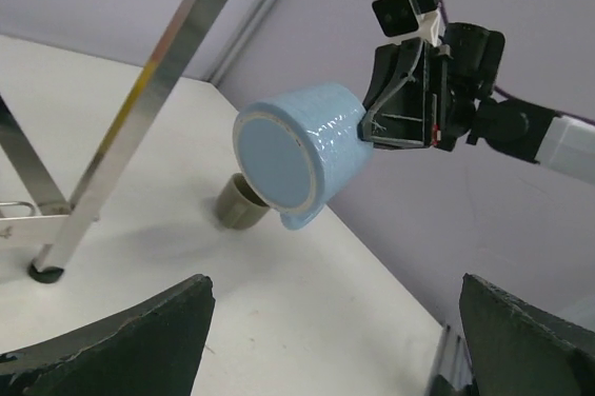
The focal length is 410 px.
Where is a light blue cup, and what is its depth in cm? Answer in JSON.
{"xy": [300, 150], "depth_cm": 31.4}
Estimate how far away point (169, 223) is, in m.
0.47
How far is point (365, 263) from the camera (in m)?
0.77
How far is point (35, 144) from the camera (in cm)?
41.3
